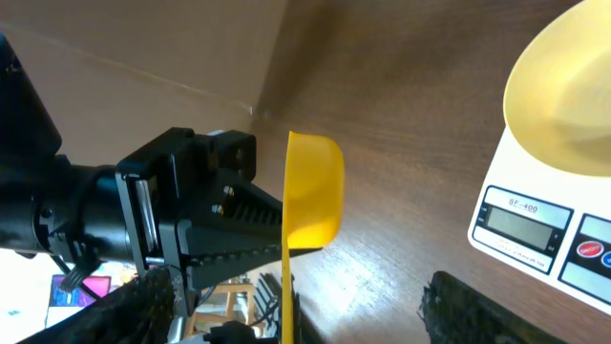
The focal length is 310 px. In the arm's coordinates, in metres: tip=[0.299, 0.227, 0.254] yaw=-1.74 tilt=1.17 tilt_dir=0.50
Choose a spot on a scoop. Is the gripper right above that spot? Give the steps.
Scoop: pixel (312, 204)
Where the gripper would land: (588, 292)
Offset right in the image ~ -0.031 m
Offset up in the image ~ 0.036 m
Image right, in the arm's axes = (cos(yaw), sin(yaw)) = (cos(-1.74), sin(-1.74)) = (-0.168, -0.986)
Image up, in the arm's axes = (-sin(yaw), cos(yaw)) = (0.986, -0.168)
Move = offset right * image right + offset up * image up = -0.031 * (-0.168, -0.986) + 0.036 * (0.986, -0.168) = (0.041, 0.025) m
New position = tip + move = (0.299, 0.227) + (0.041, 0.025) = (0.340, 0.252) m
Distance to move = sqrt(0.041**2 + 0.025**2) = 0.048 m
Lined up (within 0.02 m)? 0.048 >= 0.02, so no
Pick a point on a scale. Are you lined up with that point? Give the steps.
Scale: pixel (539, 227)
Where the gripper would land: (588, 292)
Offset right in the image ~ -0.016 m
Offset up in the image ~ 0.049 m
Image right, in the arm's axes = (cos(yaw), sin(yaw)) = (cos(-1.74), sin(-1.74)) = (-0.168, -0.986)
Image up, in the arm's axes = (-sin(yaw), cos(yaw)) = (0.986, -0.168)
Move = offset right * image right + offset up * image up = -0.016 * (-0.168, -0.986) + 0.049 * (0.986, -0.168) = (0.051, 0.008) m
New position = tip + move = (0.299, 0.227) + (0.051, 0.008) = (0.350, 0.235) m
Distance to move = sqrt(0.051**2 + 0.008**2) = 0.052 m
Lined up (within 0.02 m)? 0.052 >= 0.02, so no
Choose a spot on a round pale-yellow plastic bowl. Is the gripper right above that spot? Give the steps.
Round pale-yellow plastic bowl: pixel (557, 104)
Where the gripper would land: (588, 292)
Offset right in the image ~ 0.026 m, ignoring height (the point only appears left of the landing spot because of the viewpoint)
Offset up in the image ~ 0.135 m
Image right, in the arm's axes = (cos(yaw), sin(yaw)) = (cos(-1.74), sin(-1.74)) = (-0.168, -0.986)
Image up, in the arm's axes = (-sin(yaw), cos(yaw)) = (0.986, -0.168)
Move = offset right * image right + offset up * image up = 0.026 * (-0.168, -0.986) + 0.135 * (0.986, -0.168) = (0.129, -0.048) m
New position = tip + move = (0.299, 0.227) + (0.129, -0.048) = (0.428, 0.179) m
Distance to move = sqrt(0.129**2 + (-0.048)**2) = 0.138 m
Lined up (within 0.02 m)? 0.138 >= 0.02, so no
